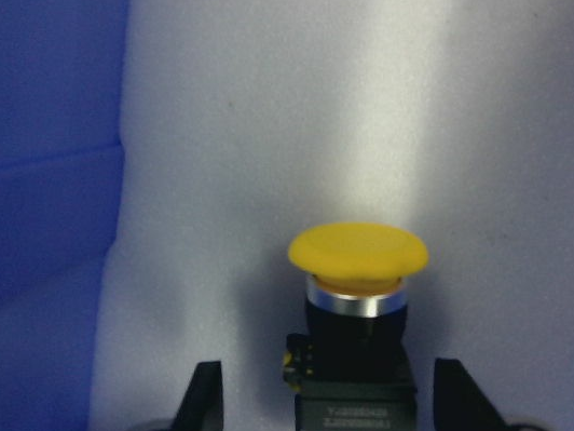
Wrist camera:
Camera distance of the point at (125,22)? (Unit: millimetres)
157 mm
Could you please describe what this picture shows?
A push button with a mushroom-shaped cap, a silver collar and a black body lies on a pale surface between two dark gripper fingers, with a smooth panel along the left side.
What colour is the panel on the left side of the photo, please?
Blue
